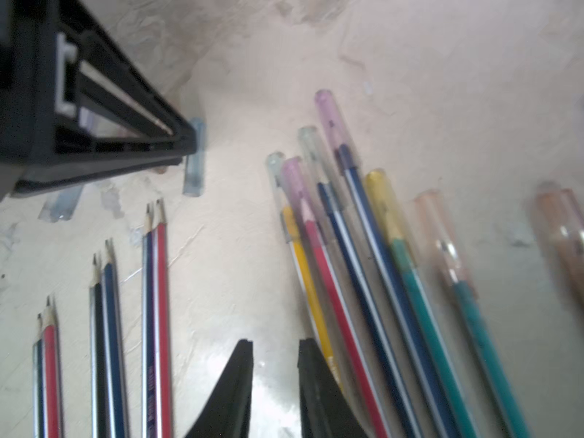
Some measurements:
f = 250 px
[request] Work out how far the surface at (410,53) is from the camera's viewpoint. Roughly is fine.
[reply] 14 cm.
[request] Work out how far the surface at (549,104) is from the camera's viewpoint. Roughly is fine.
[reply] 13 cm.
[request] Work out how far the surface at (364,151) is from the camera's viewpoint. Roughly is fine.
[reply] 14 cm.
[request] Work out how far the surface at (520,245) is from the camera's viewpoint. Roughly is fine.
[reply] 12 cm.
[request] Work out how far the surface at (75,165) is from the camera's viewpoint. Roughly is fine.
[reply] 9 cm.
